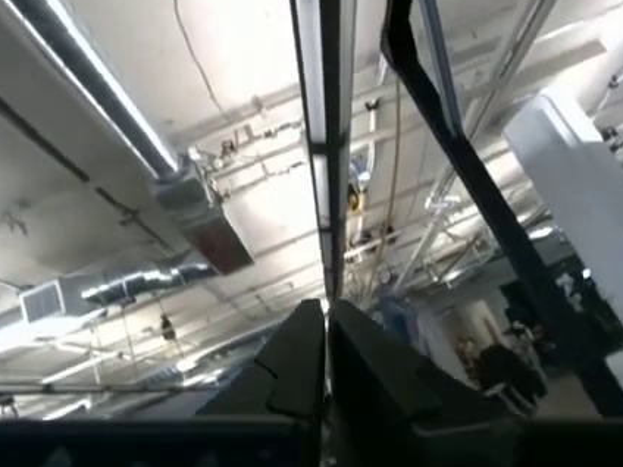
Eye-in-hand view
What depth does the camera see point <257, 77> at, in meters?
About 2.620 m from the camera.

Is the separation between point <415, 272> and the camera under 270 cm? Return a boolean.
False

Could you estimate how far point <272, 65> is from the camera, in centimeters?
I'd estimate 258.5 cm.

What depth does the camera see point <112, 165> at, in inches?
113.1 in or so.

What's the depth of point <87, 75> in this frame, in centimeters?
The depth is 177.4 cm.

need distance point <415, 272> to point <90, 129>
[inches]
Just about 177.3 in.

